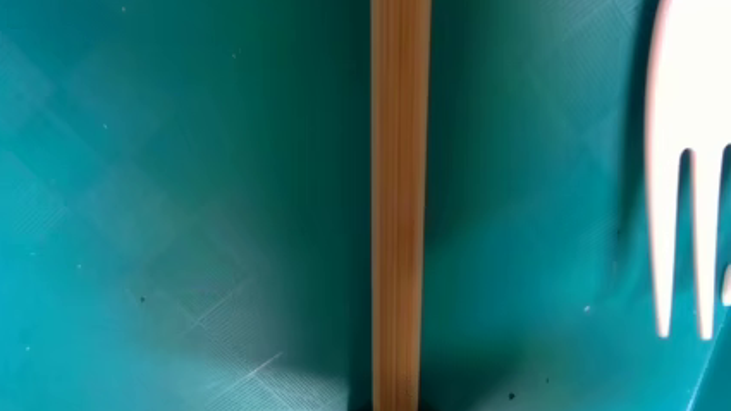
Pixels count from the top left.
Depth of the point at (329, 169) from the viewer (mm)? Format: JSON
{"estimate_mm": 77}
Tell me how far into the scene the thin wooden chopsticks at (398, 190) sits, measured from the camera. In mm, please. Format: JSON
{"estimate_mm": 75}
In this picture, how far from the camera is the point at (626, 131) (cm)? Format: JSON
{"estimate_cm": 7.5}
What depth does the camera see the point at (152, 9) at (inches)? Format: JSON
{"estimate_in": 2.9}
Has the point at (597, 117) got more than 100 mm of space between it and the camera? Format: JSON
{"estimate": false}
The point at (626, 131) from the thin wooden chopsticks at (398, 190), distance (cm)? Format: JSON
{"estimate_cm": 3.2}
